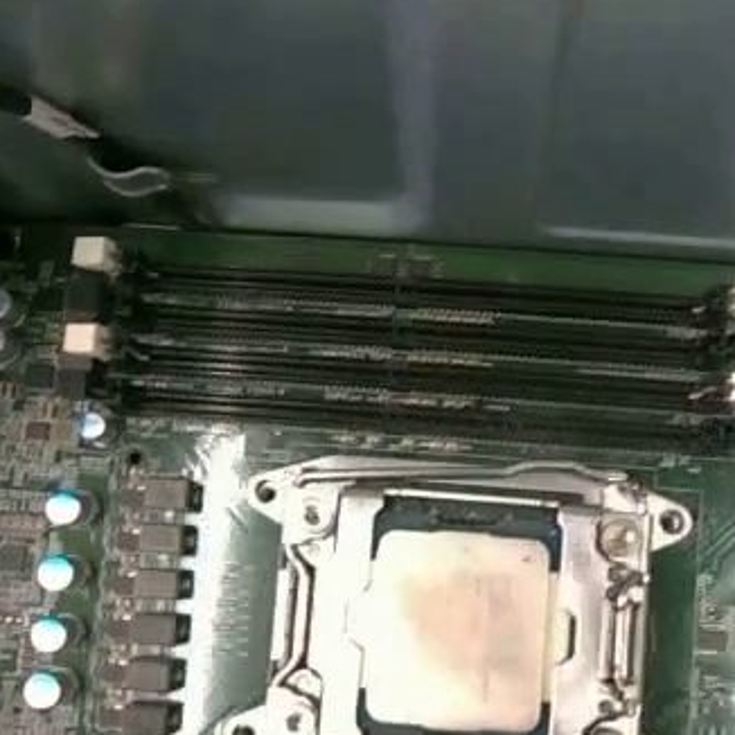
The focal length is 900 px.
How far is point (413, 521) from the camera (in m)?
0.20
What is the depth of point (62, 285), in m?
0.22
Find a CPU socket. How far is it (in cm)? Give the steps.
Pixel: (461, 618)
Endpoints: (274, 622), (646, 640)
Size in pixels = sqrt((646 - 274)**2 + (640 - 622)**2) = 372 px
Physical size ~ 8.3 cm
Depth = focal length * physical size / size in pixels = 900 * 8.3 / 372 = 20.1 cm
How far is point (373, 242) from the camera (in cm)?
21.4
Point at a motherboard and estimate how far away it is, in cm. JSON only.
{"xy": [199, 501], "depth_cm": 20.8}
